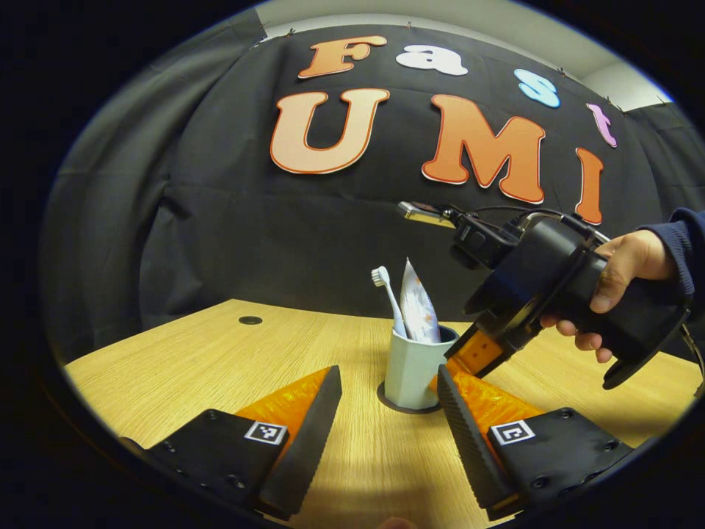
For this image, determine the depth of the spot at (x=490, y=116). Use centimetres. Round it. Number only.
49
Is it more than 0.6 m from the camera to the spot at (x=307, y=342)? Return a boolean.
False
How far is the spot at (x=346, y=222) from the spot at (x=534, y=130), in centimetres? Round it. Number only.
72
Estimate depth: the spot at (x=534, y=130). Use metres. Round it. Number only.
0.48
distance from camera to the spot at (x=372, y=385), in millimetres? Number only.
301
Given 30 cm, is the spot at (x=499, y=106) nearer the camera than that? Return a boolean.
False
